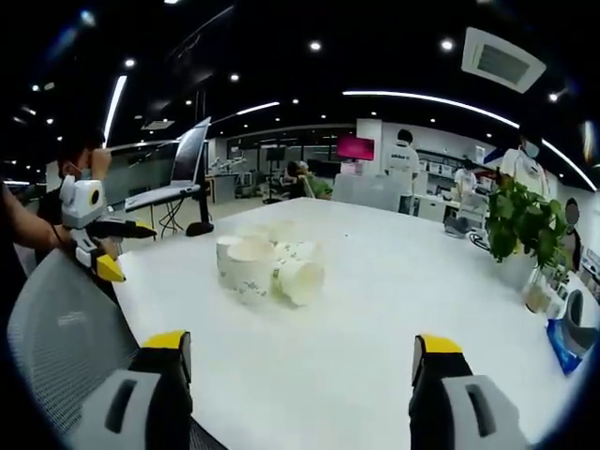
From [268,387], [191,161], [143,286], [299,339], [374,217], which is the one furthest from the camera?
[374,217]

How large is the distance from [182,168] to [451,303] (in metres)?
0.937

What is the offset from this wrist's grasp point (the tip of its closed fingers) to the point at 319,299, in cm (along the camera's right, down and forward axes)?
(2.0, 4.4, 19.9)

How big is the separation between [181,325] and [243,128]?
596.7 cm

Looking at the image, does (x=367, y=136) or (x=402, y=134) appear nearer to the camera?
(x=402, y=134)

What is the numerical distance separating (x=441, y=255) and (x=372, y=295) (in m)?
0.361

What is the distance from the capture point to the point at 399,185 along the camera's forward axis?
104.4 centimetres

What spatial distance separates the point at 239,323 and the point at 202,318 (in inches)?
2.41

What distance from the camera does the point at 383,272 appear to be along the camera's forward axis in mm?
417

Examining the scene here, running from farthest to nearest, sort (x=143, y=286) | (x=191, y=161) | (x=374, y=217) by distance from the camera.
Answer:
(x=374, y=217) > (x=191, y=161) > (x=143, y=286)

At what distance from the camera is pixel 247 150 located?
4958mm

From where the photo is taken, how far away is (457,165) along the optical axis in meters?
3.525

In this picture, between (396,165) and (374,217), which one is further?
(396,165)

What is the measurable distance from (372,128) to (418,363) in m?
5.538

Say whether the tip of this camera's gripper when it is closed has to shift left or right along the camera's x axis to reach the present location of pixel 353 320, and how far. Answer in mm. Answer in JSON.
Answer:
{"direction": "right", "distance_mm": 70}

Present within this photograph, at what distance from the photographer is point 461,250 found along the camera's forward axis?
1.811ft

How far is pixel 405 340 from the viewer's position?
228 millimetres

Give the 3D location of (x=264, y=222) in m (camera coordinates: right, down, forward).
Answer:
(-0.137, -0.071, 0.747)

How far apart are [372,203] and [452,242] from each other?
581 mm

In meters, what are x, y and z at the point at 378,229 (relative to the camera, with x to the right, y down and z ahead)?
(0.304, -0.047, 0.732)

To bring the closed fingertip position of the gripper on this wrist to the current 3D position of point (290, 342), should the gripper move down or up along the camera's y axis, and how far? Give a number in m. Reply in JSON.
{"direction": "down", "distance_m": 0.078}

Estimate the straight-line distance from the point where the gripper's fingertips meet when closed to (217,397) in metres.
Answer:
0.149

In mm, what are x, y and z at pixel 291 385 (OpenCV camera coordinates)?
(-10, 158, 174)

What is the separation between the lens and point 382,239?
24.52 inches

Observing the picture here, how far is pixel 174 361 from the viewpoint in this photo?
0.061m

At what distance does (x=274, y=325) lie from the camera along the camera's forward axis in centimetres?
26.4

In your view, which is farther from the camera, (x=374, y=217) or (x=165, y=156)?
(x=165, y=156)
